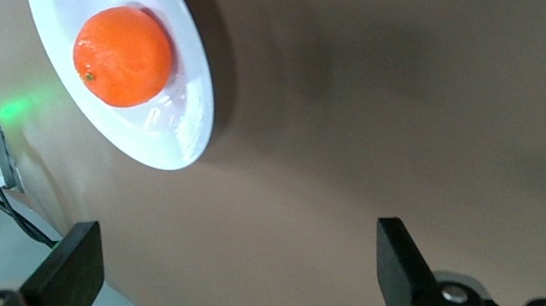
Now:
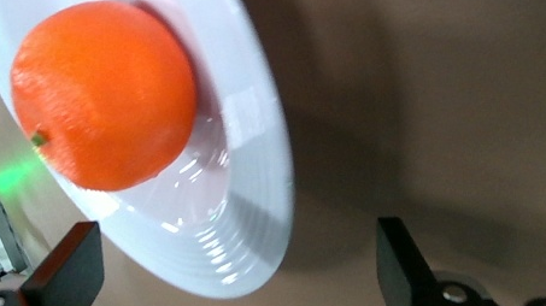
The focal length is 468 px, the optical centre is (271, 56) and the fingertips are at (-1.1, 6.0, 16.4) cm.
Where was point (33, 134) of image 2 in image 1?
[86, 74]
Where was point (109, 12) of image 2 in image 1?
[130, 15]
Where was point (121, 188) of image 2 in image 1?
[128, 106]
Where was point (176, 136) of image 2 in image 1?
[159, 82]
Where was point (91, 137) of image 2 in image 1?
[118, 79]
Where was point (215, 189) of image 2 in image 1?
[177, 111]
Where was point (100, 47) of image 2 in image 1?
[126, 34]
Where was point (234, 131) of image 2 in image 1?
[190, 82]
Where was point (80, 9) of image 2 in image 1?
[114, 11]
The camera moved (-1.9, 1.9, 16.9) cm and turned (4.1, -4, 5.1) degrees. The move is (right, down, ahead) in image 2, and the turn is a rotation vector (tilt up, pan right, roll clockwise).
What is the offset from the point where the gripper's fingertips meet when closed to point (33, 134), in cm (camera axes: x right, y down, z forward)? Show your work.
Match in image 1: (86, 74)
Lens distortion: small
Corrected for the turn = (86, 74) rotated by (-4.1, 4, -5.1) degrees = (125, 121)
Disparity in x = 125 - 33 = 92 px
Pixels from centre = 125 - 271 = -146 px
Depth = (focal length * move right - pixels from centre * move ahead) / disparity = (468 * (-1.9) - (-146) * 16.9) / 92 = (-889.2 - (-2467.4)) / 92 = 1578.2 / 92 = 17.2 cm
Right of the camera = (x - centre x) * depth / focal length = (33 - 271) * 17.2 / 468 = -8.7 cm
Down from the camera = (y - centre y) * depth / focal length = (134 - 56) * 17.2 / 468 = 2.9 cm
From the fingertips = (right, down, depth) - fingertips = (-8.7, 2.9, 17.2) - (-1.1, 6.0, 16.4) = (-7.6, -3.1, 0.8) cm
Between the fingers? no
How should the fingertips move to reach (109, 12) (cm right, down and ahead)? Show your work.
Match in image 1: (130, 15)
Lens distortion: small
Corrected for the turn = (130, 15) rotated by (-4.1, 4, -5.1) degrees = (164, 60)
Disparity in x = 164 - 109 = 55 px
Pixels from centre = 164 - 271 = -107 px
Depth = (focal length * move right - pixels from centre * move ahead) / disparity = (468 * (-1.9) - (-107) * 16.9) / 55 = (-889.2 - (-1808.3)) / 55 = 919.1 / 55 = 16.7 cm
Right of the camera = (x - centre x) * depth / focal length = (109 - 271) * 16.7 / 468 = -5.8 cm
Down from the camera = (y - centre y) * depth / focal length = (12 - 56) * 16.7 / 468 = -1.6 cm
From the fingertips = (right, down, depth) - fingertips = (-5.8, -1.6, 16.7) - (-1.1, 6.0, 16.4) = (-4.7, -7.6, 0.3) cm
Between the fingers? no
